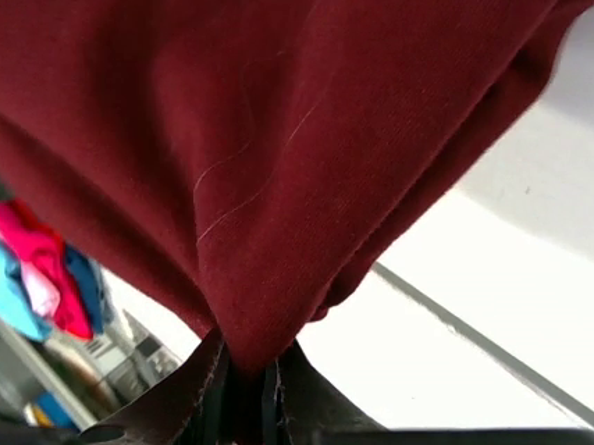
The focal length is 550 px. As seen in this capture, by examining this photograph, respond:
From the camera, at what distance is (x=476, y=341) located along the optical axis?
0.28 metres

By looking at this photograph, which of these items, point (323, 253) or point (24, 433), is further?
point (323, 253)

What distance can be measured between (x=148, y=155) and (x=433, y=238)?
151 millimetres

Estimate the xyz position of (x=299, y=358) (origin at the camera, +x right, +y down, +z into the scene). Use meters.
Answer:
(0.000, 0.027, 0.109)

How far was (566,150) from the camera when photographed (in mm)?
187

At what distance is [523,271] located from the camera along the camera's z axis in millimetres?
230

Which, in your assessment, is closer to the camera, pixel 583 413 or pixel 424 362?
pixel 583 413

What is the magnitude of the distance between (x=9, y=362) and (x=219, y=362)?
95.16 inches

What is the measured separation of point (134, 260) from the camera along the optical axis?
15.7cm

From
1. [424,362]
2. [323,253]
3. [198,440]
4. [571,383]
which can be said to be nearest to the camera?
[198,440]

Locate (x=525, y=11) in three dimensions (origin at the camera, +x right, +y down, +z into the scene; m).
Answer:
(0.050, -0.046, 0.125)

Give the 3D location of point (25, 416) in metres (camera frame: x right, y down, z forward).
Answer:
(-1.059, 0.756, 2.049)

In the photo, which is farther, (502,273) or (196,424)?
(502,273)

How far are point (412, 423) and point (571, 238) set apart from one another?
0.727ft

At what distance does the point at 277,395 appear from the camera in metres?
0.09

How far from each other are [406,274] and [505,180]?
0.09 metres

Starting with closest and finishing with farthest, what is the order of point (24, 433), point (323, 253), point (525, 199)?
point (24, 433) < point (323, 253) < point (525, 199)

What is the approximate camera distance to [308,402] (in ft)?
0.28

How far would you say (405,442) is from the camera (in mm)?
32

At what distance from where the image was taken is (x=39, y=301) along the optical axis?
2.527 feet

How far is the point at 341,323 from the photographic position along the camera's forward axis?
0.37m

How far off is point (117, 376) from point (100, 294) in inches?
58.21

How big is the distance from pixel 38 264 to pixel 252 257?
72.0 centimetres
